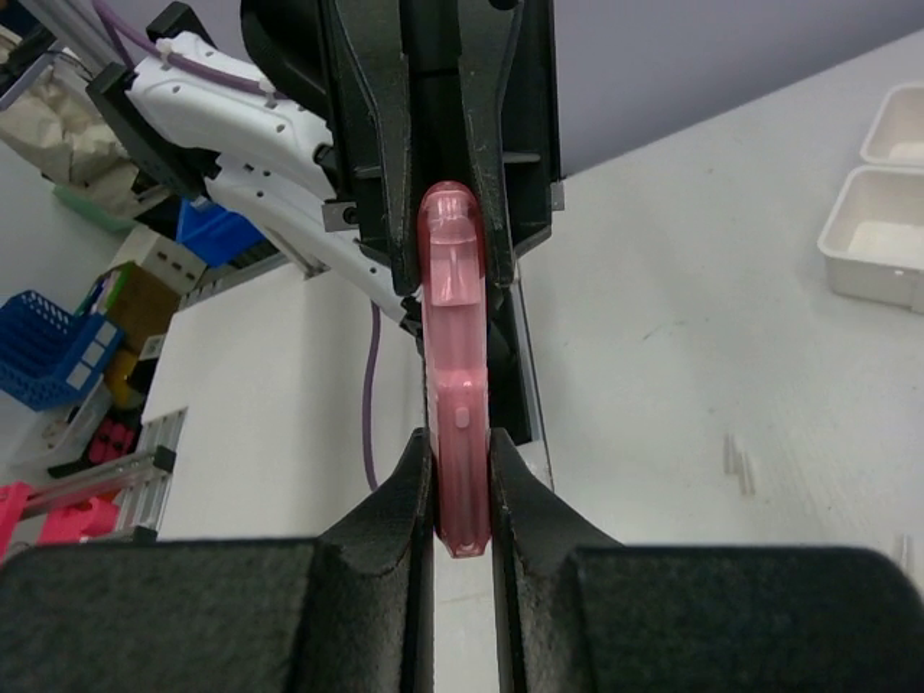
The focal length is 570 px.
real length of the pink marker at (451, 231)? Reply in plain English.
At its longest, the pink marker at (451, 231) measures roughly 7.7cm.
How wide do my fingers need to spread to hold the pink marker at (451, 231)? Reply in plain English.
Measured across, the pink marker at (451, 231) comes to 1.2cm.
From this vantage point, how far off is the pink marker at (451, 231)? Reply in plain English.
The distance from the camera to the pink marker at (451, 231) is 10.5cm.
